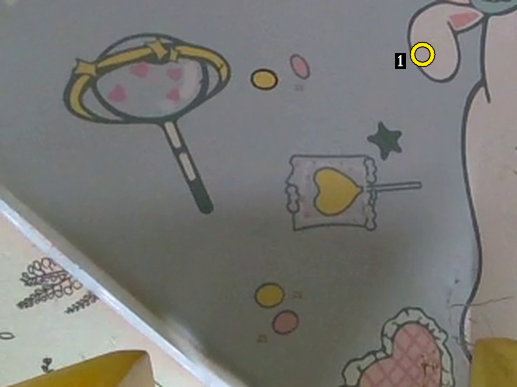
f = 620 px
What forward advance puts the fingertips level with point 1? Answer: Around 3.0 centimeters forward.
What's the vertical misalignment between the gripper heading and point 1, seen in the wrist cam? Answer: Around 4.1 centimeters up, I think.
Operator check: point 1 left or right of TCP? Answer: Looks like right.
